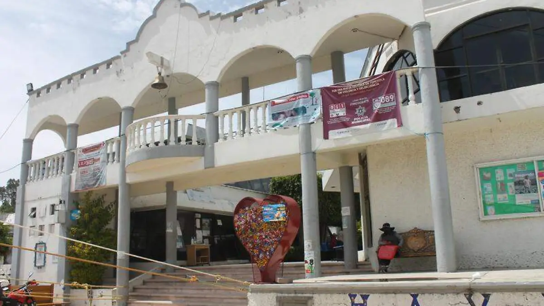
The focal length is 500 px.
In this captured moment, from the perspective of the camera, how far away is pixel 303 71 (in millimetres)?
12062

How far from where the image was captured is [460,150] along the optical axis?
36.9 ft

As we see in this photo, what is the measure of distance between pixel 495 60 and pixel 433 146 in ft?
8.71

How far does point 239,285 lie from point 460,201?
5.70 meters

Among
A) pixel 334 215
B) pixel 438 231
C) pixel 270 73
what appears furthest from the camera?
pixel 334 215

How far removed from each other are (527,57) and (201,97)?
10.4 meters

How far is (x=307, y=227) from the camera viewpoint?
36.7 feet

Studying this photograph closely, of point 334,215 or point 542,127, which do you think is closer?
point 542,127

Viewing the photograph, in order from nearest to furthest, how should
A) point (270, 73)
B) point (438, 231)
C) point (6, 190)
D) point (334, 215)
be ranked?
point (438, 231), point (270, 73), point (334, 215), point (6, 190)

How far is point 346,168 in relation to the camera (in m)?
13.5

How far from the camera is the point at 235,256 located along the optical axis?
22.0m

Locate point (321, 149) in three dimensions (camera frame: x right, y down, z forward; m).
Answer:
(1.13, -0.08, 11.46)

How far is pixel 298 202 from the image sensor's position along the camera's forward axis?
87.8 feet

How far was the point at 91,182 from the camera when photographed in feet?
52.9

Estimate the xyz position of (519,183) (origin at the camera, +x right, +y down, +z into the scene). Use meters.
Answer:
(5.24, 0.65, 10.52)

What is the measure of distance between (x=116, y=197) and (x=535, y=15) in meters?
14.3

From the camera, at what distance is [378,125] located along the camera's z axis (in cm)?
1083

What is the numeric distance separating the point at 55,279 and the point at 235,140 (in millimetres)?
8450

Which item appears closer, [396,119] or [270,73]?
[396,119]

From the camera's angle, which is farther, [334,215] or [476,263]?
[334,215]

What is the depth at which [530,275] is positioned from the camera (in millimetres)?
6590

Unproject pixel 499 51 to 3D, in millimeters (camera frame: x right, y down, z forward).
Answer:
(5012, -2244, 10938)

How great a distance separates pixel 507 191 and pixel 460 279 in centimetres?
529
